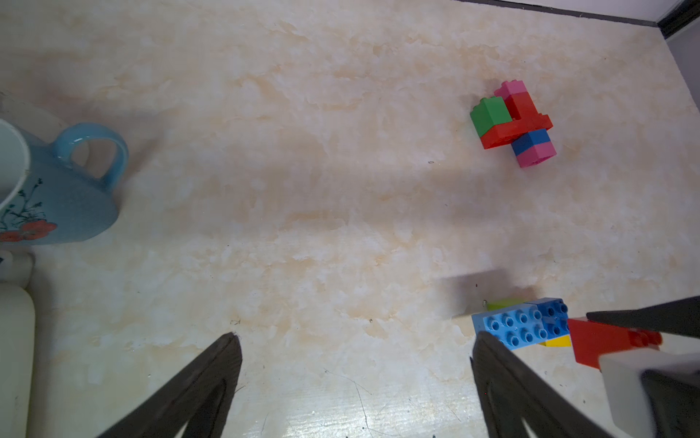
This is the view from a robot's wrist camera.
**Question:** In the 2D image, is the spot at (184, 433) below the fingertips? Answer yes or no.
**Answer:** Yes.

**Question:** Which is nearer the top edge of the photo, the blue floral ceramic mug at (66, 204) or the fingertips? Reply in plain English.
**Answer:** The blue floral ceramic mug at (66, 204) is closer to the top edge than the fingertips.

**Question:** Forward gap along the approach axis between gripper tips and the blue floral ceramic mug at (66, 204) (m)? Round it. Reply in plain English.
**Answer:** The remaining forward travel before the fingers are even with the blue floral ceramic mug at (66, 204) is 0.11 m.

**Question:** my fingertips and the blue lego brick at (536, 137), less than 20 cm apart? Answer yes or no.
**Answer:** No.

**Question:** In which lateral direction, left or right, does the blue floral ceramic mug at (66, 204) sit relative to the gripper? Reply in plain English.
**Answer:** The blue floral ceramic mug at (66, 204) is positioned to the gripper's left.

